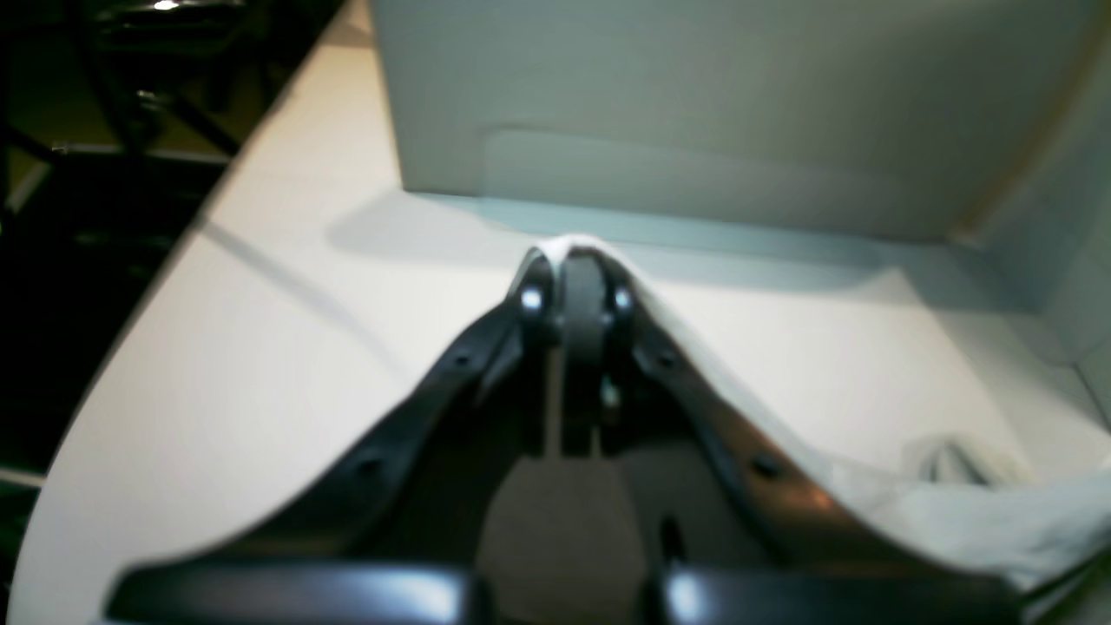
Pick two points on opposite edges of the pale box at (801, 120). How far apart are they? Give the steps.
Real size ≈ 77.7 cm
Edges: (392, 120), (1065, 120)
Size in the image = 1065 - 392 = 673 px
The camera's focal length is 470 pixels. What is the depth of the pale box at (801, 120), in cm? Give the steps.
Distance = focal length * real size / size in the image = 470 * 77.7 / 673 = 54.3 cm
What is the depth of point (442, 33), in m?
0.454
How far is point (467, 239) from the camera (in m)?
0.547
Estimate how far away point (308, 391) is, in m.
0.404
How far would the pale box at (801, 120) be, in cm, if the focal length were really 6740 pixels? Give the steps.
Distance = focal length * real size / size in the image = 6740 * 77.7 / 673 = 778.2 cm
